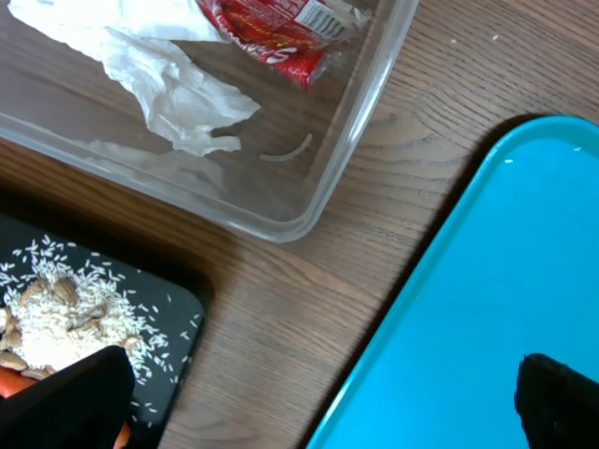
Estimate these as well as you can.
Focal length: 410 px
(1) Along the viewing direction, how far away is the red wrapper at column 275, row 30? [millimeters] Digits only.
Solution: 225
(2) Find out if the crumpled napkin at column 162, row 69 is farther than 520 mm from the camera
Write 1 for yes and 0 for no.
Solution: 0
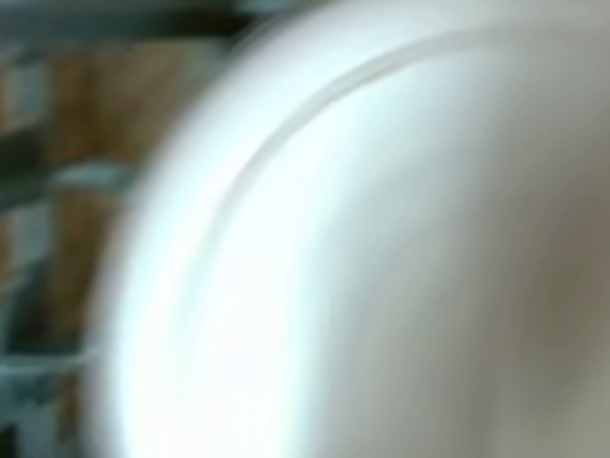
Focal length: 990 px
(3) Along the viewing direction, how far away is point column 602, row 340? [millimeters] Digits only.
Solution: 111
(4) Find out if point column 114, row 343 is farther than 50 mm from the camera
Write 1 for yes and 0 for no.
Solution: 1
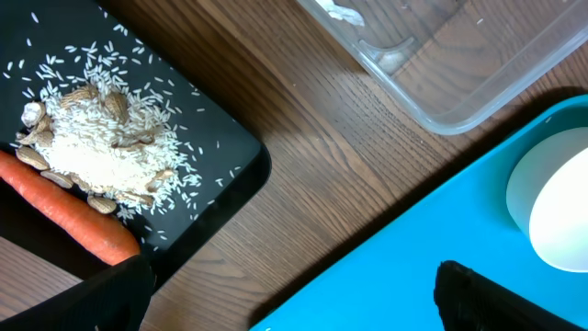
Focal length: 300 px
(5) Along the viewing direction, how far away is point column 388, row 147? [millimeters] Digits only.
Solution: 247
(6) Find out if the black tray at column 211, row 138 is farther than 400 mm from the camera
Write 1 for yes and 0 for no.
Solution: 0
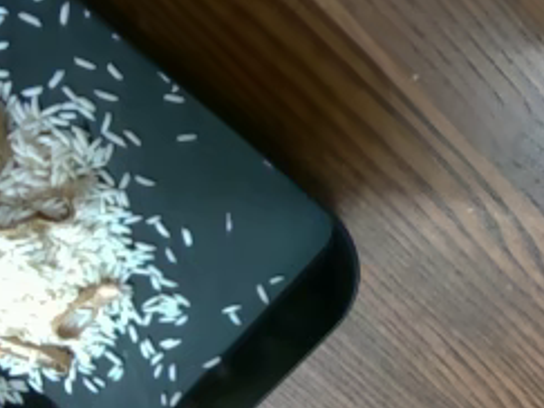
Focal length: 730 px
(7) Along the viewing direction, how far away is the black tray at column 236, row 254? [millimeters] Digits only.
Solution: 248
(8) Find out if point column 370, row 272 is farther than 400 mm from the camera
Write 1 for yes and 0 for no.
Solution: 0
